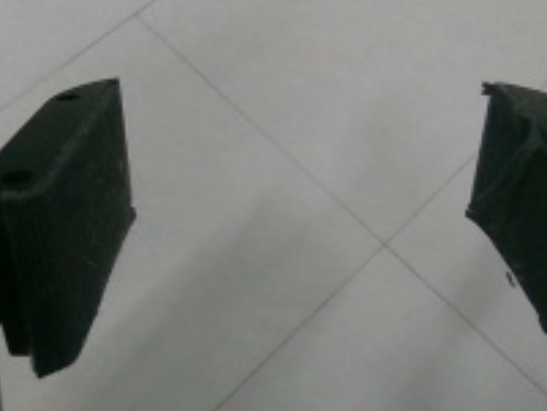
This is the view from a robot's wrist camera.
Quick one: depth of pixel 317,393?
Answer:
12.3 cm
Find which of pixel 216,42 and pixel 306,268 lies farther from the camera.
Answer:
pixel 216,42
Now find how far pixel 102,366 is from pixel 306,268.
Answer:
4.9 cm
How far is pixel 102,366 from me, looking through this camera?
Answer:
12.6 cm
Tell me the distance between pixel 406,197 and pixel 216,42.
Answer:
6.6 cm
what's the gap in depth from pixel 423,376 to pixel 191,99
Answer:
2.7 cm
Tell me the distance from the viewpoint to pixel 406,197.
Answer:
13.9 cm
